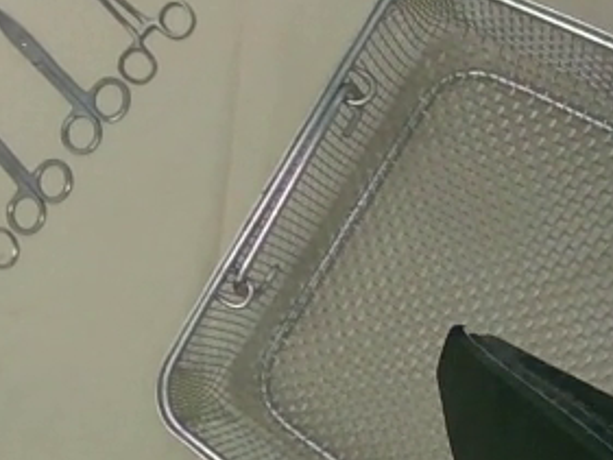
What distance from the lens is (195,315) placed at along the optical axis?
40.6cm

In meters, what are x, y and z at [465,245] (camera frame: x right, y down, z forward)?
(0.078, 0.008, 0.442)

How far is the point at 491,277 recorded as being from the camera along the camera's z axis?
0.44 metres

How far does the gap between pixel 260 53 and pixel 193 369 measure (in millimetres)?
184

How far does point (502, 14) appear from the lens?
1.325ft

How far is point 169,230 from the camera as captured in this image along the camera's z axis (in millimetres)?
490

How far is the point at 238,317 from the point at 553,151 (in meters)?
0.18

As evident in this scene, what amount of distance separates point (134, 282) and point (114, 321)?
0.085 ft

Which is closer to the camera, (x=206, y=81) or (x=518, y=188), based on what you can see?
(x=518, y=188)

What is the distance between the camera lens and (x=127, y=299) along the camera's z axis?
1.611ft

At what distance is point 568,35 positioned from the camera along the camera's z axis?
1.254 ft

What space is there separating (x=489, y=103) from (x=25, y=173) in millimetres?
281

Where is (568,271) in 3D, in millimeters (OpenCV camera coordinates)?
(123, 20, 427)

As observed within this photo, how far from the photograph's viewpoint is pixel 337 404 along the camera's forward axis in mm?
449

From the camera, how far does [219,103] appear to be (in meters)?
0.49

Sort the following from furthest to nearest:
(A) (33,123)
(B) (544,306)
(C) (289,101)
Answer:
(A) (33,123), (C) (289,101), (B) (544,306)

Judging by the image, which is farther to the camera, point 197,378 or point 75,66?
point 75,66
